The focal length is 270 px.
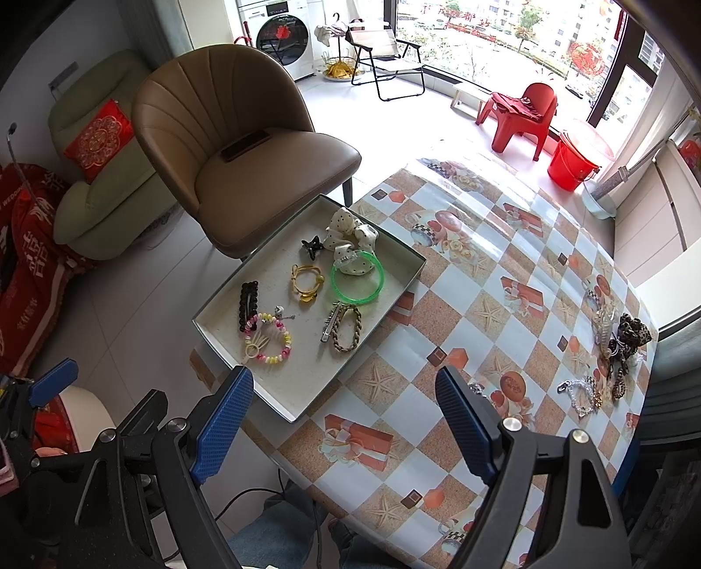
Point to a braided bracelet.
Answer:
(348, 328)

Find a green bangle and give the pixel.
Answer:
[357,282]

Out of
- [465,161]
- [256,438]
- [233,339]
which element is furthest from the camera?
[465,161]

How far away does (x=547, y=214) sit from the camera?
1.463 feet

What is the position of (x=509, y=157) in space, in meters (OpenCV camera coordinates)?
(1.078, -0.920, 1.330)

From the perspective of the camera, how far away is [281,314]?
386mm

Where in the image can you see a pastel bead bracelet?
[270,339]

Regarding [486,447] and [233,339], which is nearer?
[486,447]

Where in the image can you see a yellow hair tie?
(307, 280)

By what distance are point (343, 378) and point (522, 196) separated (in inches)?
20.65

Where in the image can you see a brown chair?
[246,153]

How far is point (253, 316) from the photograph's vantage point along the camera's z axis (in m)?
0.378

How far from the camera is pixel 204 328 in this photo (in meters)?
0.370

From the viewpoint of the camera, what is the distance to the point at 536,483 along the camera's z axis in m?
0.266

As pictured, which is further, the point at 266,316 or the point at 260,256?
the point at 260,256

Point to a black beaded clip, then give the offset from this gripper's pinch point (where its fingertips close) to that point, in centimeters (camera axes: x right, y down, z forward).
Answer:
(248, 307), offset (-14.3, -2.4, 25.7)

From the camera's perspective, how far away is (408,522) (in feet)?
0.867

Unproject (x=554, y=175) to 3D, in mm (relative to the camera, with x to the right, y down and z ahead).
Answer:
(1401, -820, 1242)

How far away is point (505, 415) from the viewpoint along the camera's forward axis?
1.048 feet

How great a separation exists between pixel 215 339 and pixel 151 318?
37.28 inches

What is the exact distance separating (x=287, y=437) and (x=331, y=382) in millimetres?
98

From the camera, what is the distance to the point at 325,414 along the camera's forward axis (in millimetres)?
337

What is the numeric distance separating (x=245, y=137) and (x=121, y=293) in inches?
41.01
